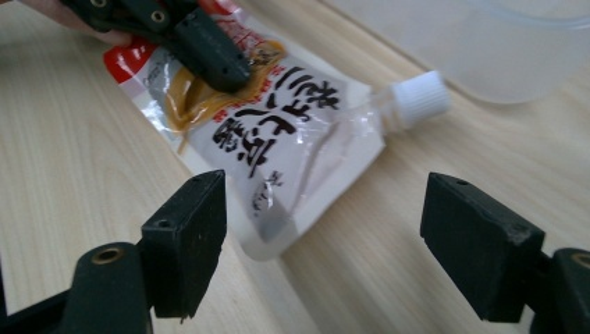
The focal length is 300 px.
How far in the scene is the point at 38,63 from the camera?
0.23m

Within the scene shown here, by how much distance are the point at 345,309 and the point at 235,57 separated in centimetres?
12.2

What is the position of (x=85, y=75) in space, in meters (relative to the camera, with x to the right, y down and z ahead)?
(-0.148, -0.065, 0.213)

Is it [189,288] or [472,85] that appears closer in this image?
[189,288]

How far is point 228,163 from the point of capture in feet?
0.43

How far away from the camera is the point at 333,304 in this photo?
113 millimetres

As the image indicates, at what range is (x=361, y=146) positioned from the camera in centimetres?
12.4

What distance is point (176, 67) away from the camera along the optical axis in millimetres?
157

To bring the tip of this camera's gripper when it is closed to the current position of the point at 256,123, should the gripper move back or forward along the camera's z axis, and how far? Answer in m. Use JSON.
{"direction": "forward", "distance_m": 0.022}

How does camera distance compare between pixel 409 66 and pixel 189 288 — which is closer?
pixel 189 288

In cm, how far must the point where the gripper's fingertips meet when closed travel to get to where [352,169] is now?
1.8

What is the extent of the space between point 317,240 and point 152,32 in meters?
0.12

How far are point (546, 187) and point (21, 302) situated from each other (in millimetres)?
235

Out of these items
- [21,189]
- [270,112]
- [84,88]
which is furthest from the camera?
[84,88]

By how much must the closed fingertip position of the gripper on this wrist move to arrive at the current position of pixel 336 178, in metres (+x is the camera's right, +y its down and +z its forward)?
(0.007, -0.002, 0.007)

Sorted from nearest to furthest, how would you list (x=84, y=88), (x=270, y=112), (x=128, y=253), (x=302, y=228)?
(x=128, y=253) → (x=302, y=228) → (x=270, y=112) → (x=84, y=88)

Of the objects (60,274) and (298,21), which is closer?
(60,274)

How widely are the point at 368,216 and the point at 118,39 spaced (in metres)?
0.15

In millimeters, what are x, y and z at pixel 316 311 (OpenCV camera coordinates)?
(8, 54, 114)

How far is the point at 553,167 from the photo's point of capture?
0.386 ft

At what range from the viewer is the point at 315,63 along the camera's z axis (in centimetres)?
16.8

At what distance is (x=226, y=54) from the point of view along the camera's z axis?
14.6cm

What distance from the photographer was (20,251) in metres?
0.16

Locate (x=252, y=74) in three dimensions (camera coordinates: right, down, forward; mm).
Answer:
(-21, -46, 152)

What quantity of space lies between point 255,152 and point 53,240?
0.396 feet

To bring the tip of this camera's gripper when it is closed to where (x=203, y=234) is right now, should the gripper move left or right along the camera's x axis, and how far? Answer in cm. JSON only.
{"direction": "left", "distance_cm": 3.2}

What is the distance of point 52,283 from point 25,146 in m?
0.10
